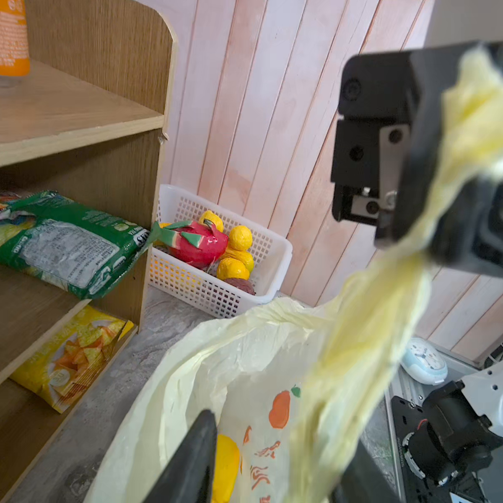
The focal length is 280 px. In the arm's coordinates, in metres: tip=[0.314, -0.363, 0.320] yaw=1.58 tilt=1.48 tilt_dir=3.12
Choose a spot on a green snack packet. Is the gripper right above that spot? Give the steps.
Green snack packet: at (57, 239)
Spot straight below the gripper: (265, 421)
Gap right in the picture ~ -0.181 m
Gap up in the picture ~ 0.186 m
Picture right, in the arm's axes = (cos(yaw), sin(yaw)) = (cos(1.58), sin(1.58)) = (-0.009, 1.000)
Picture up, in the arm's axes = (-sin(yaw), cos(yaw)) = (-1.000, -0.009)
Move = gap right * picture right + gap up * picture up = -0.181 * (-0.009, 1.000) + 0.186 * (-1.000, -0.009) = (-0.184, -0.183) m
New position = tip + move = (0.314, -0.363) + (-0.184, -0.183) = (0.130, -0.546) m
Length of the move = sqrt((-0.184)**2 + (-0.183)**2) = 0.260 m
Lined up (within 0.02 m)? 0.260 >= 0.02, so no
